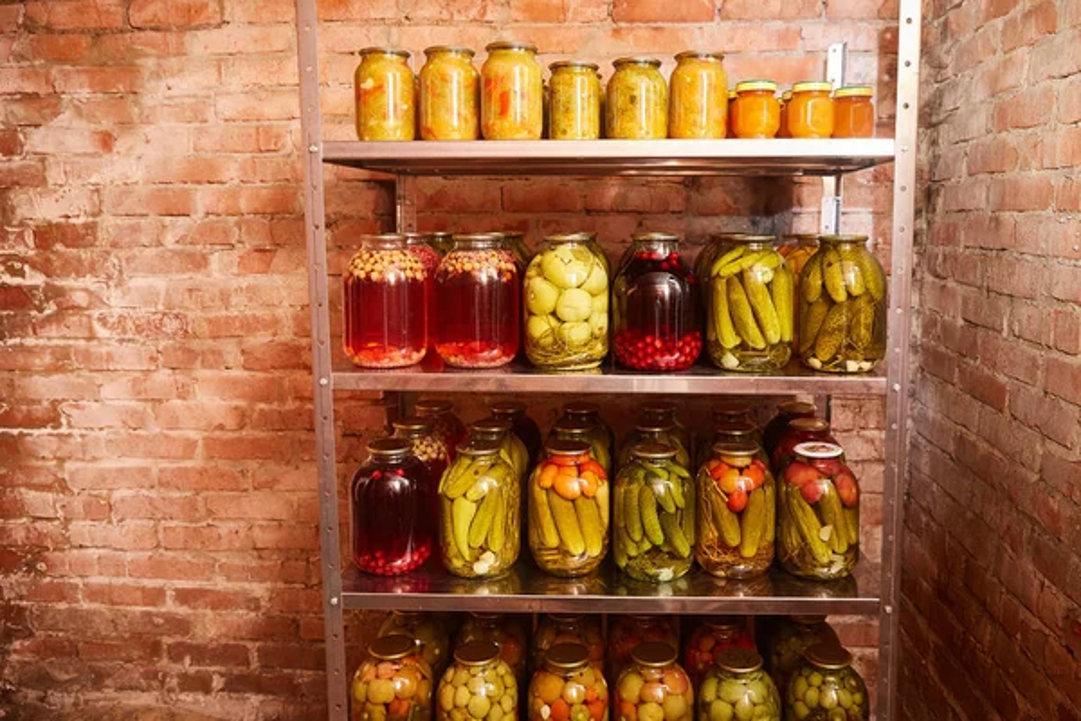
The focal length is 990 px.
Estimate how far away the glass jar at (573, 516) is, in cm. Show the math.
Edge pixels: (569, 439), (568, 577)
Actual size ≈ 24.2 cm
Size in pixels = √((569 − 568)² + (577 − 439)²) = 138 px
Depth = focal length × actual size / size in pixels = 990 × 24.2 / 138 = 173.6 cm
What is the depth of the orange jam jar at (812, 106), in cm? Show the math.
Edge pixels: (811, 81), (811, 138)
Actual size ≈ 9.5 cm
Size in pixels = 138 − 81 = 57 px
Depth = focal length × actual size / size in pixels = 990 × 9.5 / 57 = 165.0 cm
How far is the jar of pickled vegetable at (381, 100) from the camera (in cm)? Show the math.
Edge pixels: (385, 47), (385, 141)
Actual size ≈ 15.6 cm
Size in pixels = 141 − 47 = 94 px
Depth = focal length × actual size / size in pixels = 990 × 15.6 / 94 = 164.3 cm
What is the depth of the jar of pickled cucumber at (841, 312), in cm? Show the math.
Edge pixels: (841, 235), (841, 372)
Actual size ≈ 23.2 cm
Size in pixels = 372 − 235 = 137 px
Depth = focal length × actual size / size in pixels = 990 × 23.2 / 137 = 167.6 cm
